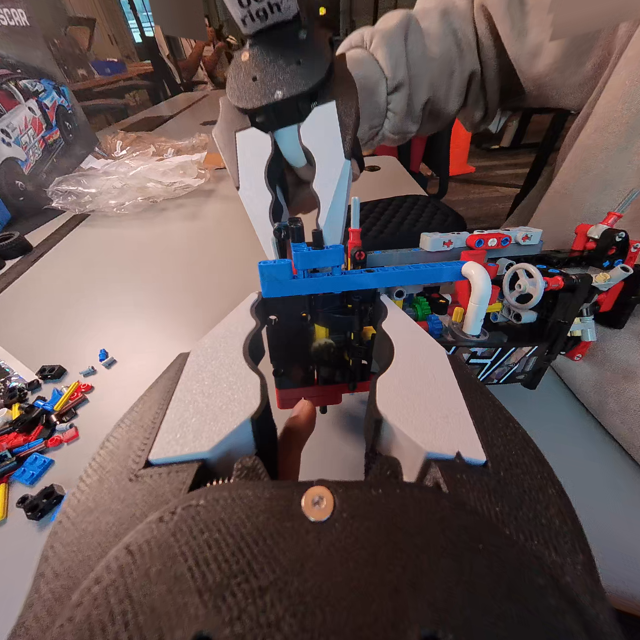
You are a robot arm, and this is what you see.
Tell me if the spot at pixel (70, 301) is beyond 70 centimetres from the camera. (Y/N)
N.
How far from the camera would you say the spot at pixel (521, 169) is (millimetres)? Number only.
2370
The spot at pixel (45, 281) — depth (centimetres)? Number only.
33.6
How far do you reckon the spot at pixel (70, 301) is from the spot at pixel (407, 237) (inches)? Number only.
15.7
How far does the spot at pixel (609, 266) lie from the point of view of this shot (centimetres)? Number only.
15.3
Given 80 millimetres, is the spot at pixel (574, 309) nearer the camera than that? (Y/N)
N.
